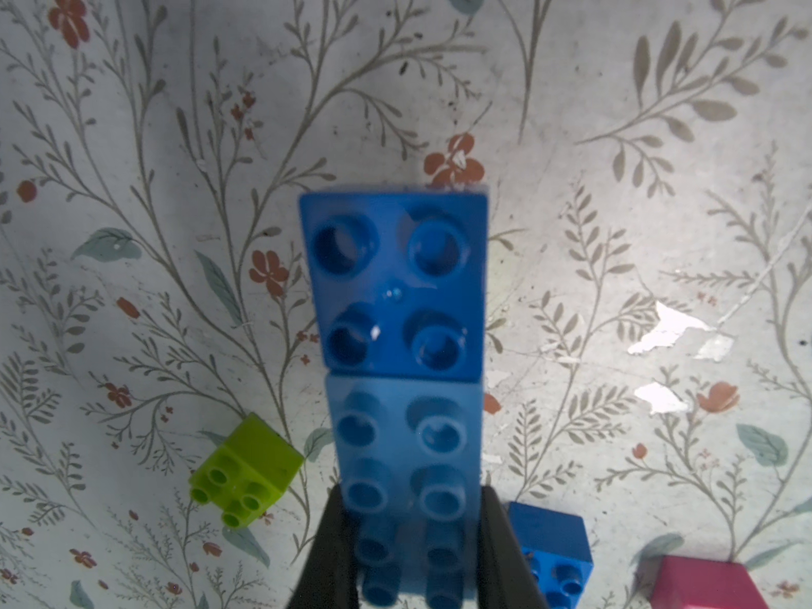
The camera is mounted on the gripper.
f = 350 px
Prompt: If the end effector wanted to touch the pink brick @ column 699, row 588, how should it shift along each of its own axes? Roughly is fine.
Response: 4 inches right; 3 inches down; 1 inch forward

Prompt: What's the distance from the claw tips to the lime green brick @ column 246, row 474? Roughly is fine.
Response: 4 inches

